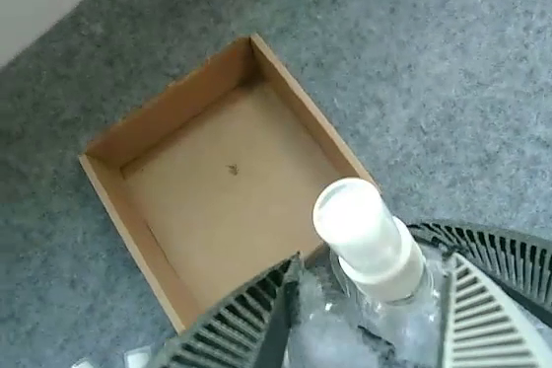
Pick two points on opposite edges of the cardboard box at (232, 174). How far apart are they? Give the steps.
Physical size ~ 15.4 cm
Edge pixels: (127, 247), (321, 113)
Apparent size = sqrt((321 - 127)**2 + (247 - 113)**2) = 236 px
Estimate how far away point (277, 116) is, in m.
0.345
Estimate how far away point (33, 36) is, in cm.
39.2
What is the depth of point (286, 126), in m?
0.342
